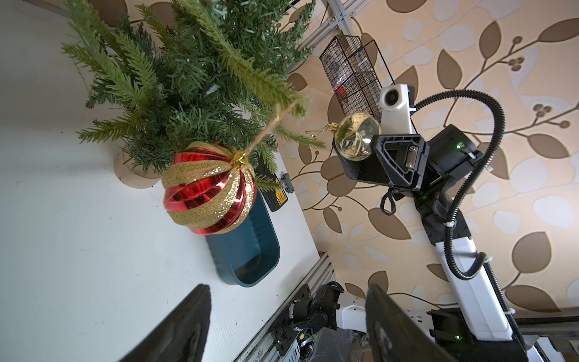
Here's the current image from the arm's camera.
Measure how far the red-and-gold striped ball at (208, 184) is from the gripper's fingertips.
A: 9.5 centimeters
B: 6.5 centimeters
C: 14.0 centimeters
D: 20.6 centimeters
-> A: 9.5 centimeters
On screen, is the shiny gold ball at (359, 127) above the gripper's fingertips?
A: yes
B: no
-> A: yes
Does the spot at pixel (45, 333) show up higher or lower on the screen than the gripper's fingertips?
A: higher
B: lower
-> B: lower
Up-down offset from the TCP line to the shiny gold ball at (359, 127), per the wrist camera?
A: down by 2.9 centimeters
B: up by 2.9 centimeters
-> B: up by 2.9 centimeters
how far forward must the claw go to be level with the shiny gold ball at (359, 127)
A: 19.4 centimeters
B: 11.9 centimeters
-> A: 19.4 centimeters
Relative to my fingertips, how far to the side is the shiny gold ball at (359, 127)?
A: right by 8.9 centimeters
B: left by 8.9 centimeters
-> A: right by 8.9 centimeters
